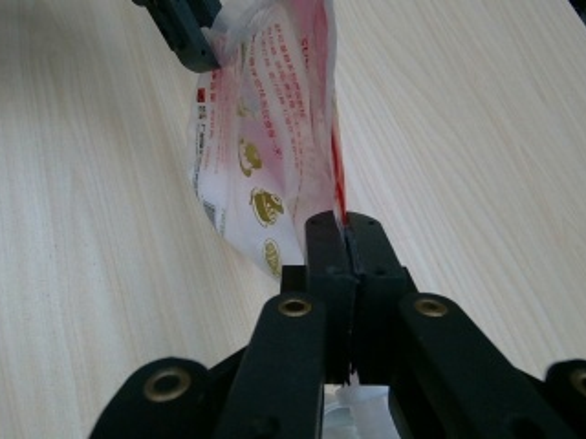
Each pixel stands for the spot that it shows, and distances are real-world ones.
distance from pixel x=99, y=85 to pixel x=453, y=264 is roughly 300 millimetres
Looking at pixel x=218, y=251 and pixel x=374, y=132, what sits nearer the lens is pixel x=218, y=251.
Pixel x=99, y=85 sits 301 millimetres from the camera.
Relative to the camera, pixel x=57, y=68 sits at a depth of 300 millimetres.
The z-distance from the camera to pixel x=416, y=183 is 319 millimetres.
In this image, the depth of pixel x=453, y=264 is roughly 301 millimetres.
Between pixel x=416, y=183 and pixel x=374, y=132, the distance is 55 millimetres.
The depth at pixel x=583, y=143 is 366 millimetres.
